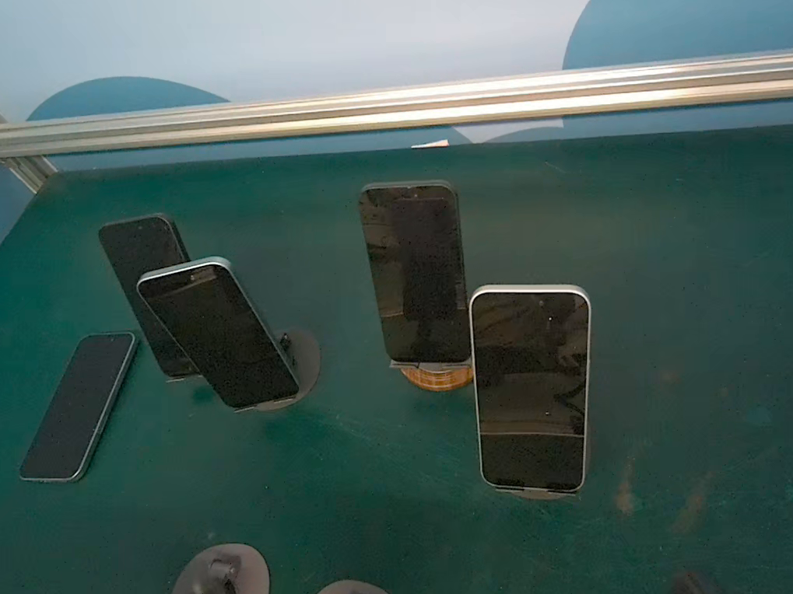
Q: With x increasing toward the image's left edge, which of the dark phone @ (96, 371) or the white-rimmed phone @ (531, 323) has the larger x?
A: The dark phone
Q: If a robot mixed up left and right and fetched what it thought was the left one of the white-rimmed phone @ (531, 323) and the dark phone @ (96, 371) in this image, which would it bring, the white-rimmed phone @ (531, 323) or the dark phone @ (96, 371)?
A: The white-rimmed phone
